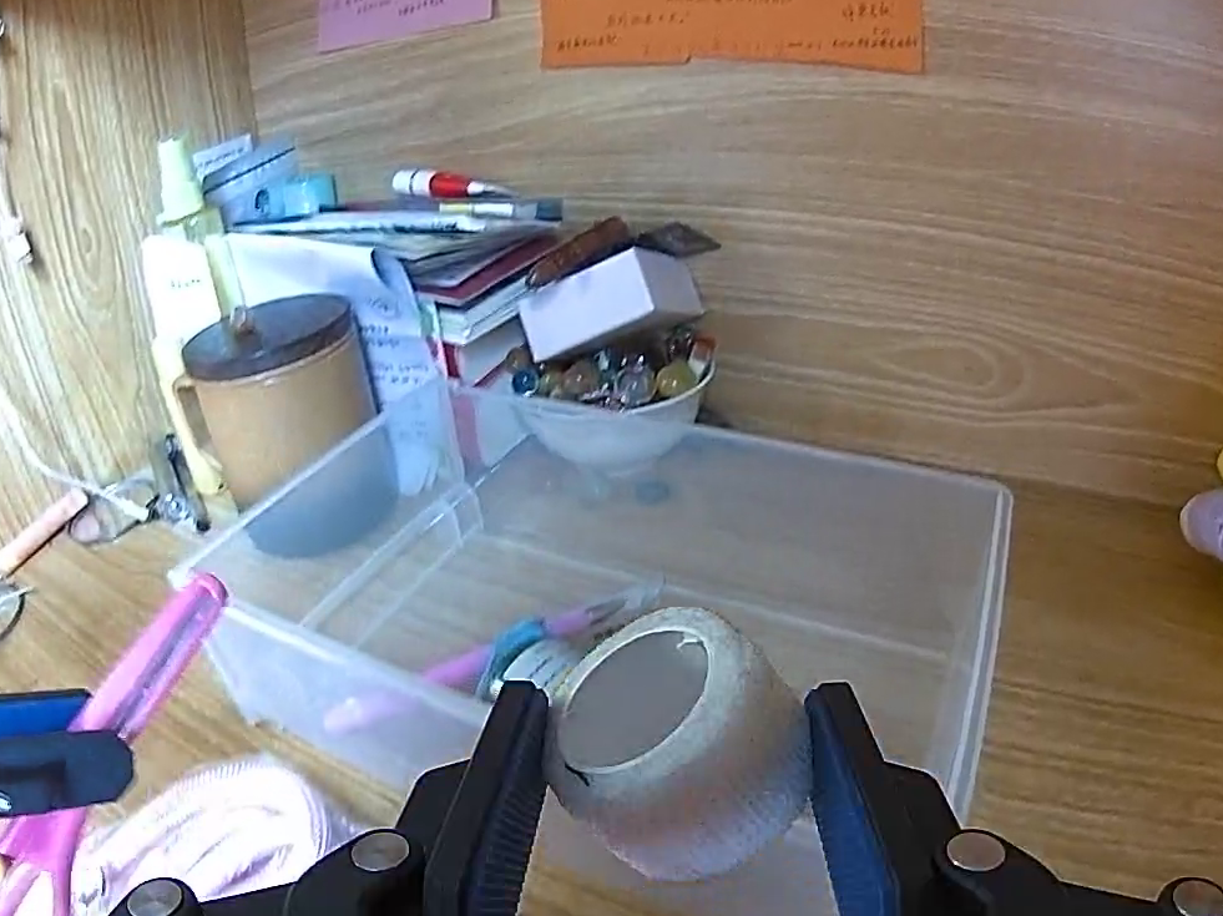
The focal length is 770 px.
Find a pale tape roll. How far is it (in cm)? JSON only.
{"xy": [685, 750], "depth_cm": 10.0}
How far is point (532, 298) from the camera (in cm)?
37.8
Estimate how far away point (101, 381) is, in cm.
41.1
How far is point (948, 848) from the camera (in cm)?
7.5
